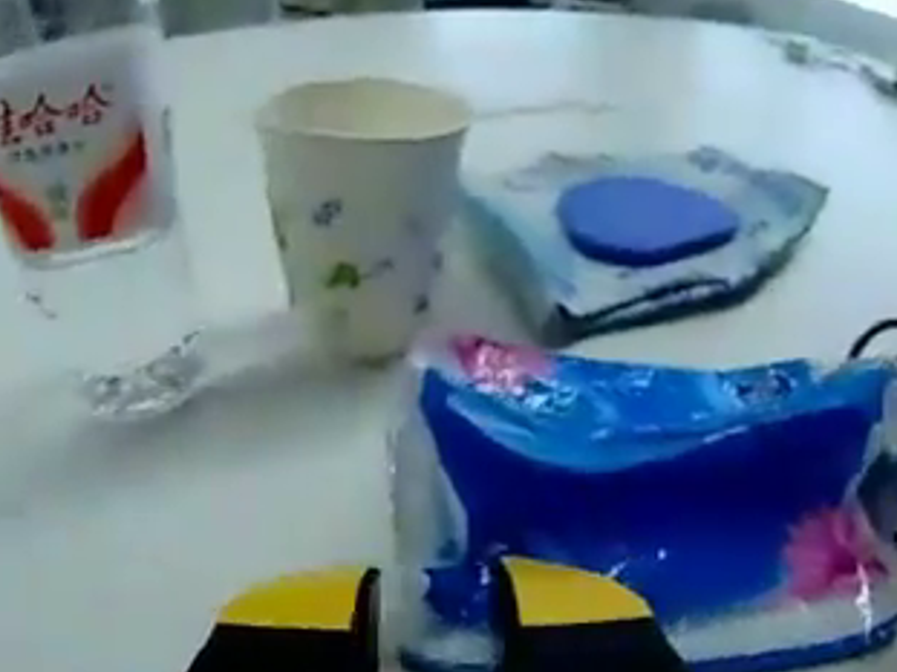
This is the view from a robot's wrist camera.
> the paper cup broader than 2 centimeters
a. Yes
b. No
a. Yes
